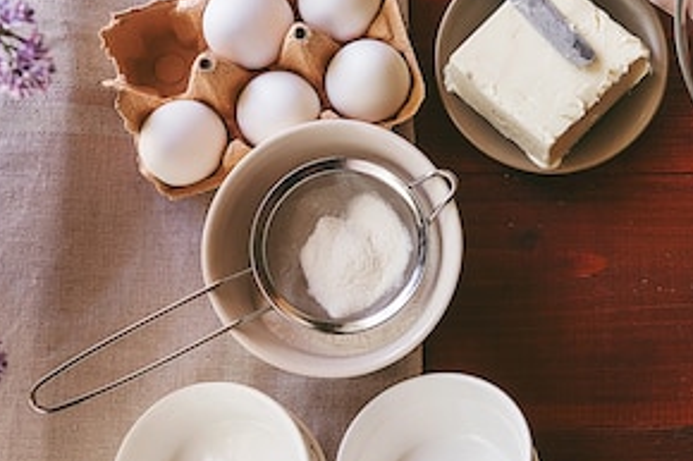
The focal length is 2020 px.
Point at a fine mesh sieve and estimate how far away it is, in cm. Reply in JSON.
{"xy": [316, 259], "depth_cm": 96.4}
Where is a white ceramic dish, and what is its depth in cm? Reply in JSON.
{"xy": [299, 335], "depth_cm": 96.4}
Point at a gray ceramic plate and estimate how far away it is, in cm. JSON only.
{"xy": [608, 1], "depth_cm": 103.2}
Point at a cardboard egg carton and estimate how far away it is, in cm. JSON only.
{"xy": [218, 82], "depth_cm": 97.9}
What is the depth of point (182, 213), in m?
1.018
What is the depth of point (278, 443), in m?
0.970
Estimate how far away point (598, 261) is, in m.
1.012
